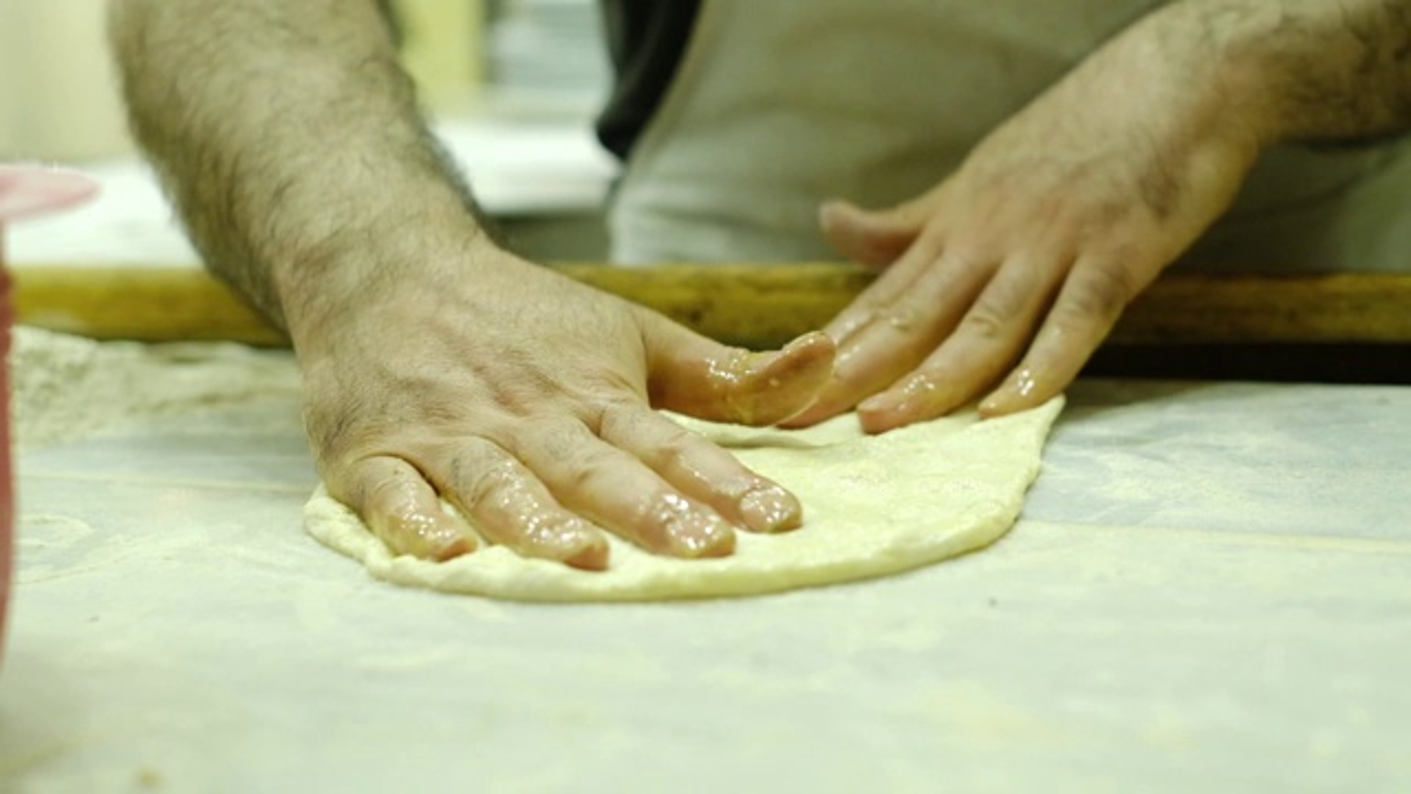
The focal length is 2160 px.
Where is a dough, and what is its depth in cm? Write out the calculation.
Pixel: (834, 537)
Endpoints: (325, 543), (1032, 470)
Size in pixels = sqrt((1032 - 325)^2 + (543 - 470)^2) = 711 px
Physical size ≈ 20.5 cm
Distance = focal length * physical size / size in pixels = 2160 * 20.5 / 711 = 62.3 cm
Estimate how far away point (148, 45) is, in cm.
83.2
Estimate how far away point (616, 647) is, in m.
0.547
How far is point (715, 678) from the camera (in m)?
0.528
